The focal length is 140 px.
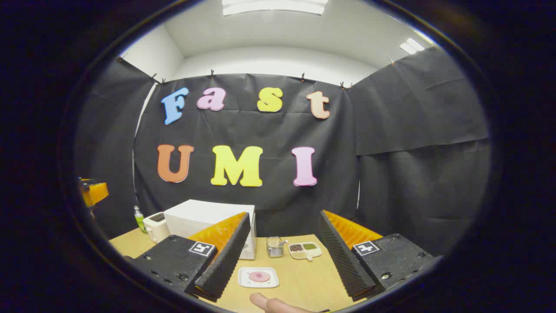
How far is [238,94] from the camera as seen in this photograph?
95.9 centimetres

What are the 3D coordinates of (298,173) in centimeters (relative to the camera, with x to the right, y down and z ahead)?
(14.0, 11.0, 98.9)

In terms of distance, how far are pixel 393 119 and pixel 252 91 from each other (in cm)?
108.2

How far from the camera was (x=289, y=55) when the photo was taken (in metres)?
1.32

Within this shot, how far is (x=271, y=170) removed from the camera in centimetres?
98.0

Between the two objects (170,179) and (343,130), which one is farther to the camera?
(343,130)

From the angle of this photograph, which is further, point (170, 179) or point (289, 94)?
point (289, 94)

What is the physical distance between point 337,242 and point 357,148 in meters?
1.14

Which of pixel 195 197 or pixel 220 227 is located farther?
pixel 195 197

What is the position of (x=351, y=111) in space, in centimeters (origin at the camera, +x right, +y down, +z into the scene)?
(66.4, -50.3, 107.7)

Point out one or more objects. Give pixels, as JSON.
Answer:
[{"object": "table", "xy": [299, 282]}]

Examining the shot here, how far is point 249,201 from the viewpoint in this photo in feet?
3.03

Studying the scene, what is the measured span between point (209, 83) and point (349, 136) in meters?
1.30

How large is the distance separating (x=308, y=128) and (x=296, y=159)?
30.1 centimetres

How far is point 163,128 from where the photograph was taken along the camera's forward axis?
31.25 inches

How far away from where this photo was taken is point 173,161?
31.98 inches

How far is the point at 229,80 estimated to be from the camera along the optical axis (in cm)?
94.1

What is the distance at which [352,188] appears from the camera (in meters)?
1.00
